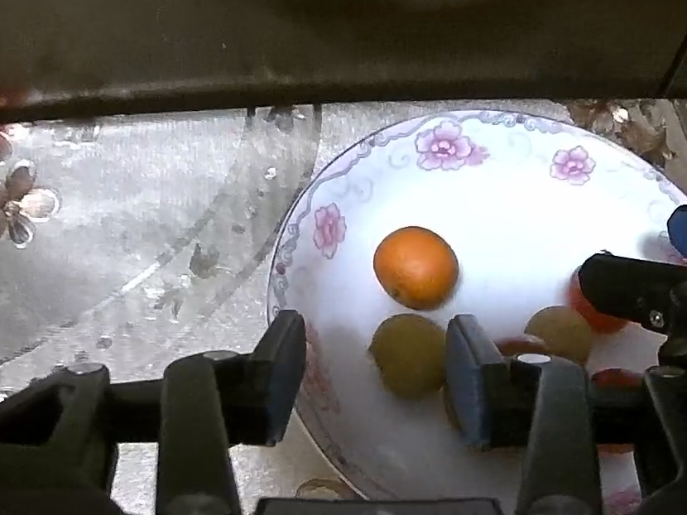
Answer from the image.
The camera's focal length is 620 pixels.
Using screen coordinates where y increases downward, is the dy needed to move a cursor from the orange at 415,265 to the small olive-brown round fruit at 405,347 negative or positive?
Positive.

Would a line sliding down from the top of the photo reach the orange at 415,265 before the small olive-brown round fruit at 405,347?
Yes.

